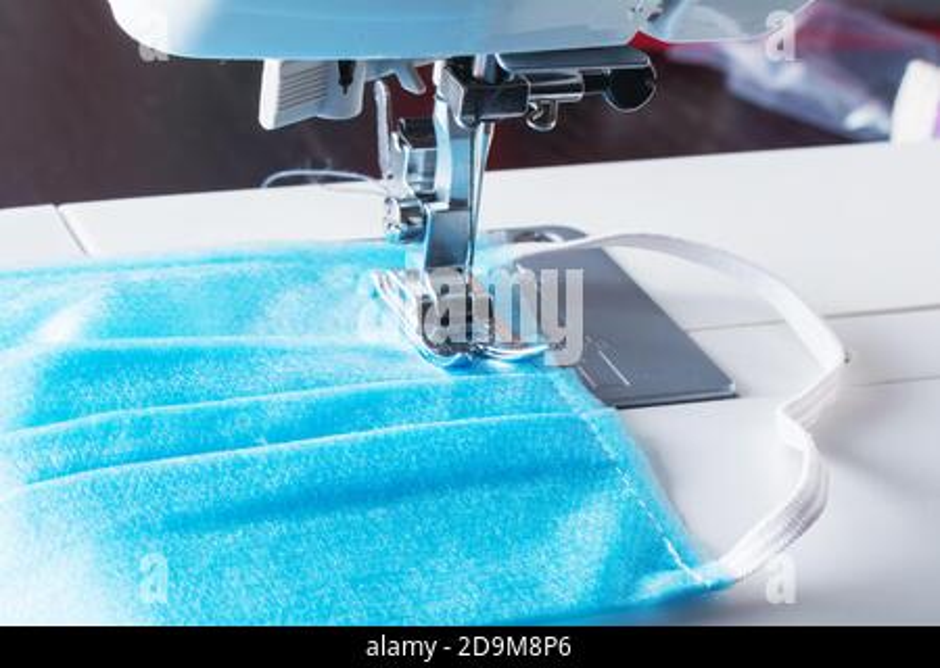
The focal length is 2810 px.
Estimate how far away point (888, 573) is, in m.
0.44
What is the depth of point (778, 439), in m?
0.47
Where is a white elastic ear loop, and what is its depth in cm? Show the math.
Location: (786, 414)
Opposite edges: (690, 243), (815, 518)
Span in the image = sqrt((815 - 690)^2 + (518 - 243)^2) = 302 px
Actual span ≈ 5.0 cm
Distance = focal length * actual span / span in the image = 2810 * 5.0 / 302 = 46.5 cm
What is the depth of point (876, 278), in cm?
53.8
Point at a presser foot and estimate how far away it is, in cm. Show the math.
Location: (450, 318)
Opposite edges: (372, 276), (535, 358)
Span in the image = sqrt((535 - 372)^2 + (358 - 276)^2) = 182 px
Actual span ≈ 3.1 cm
Distance = focal length * actual span / span in the image = 2810 * 3.1 / 182 = 47.9 cm
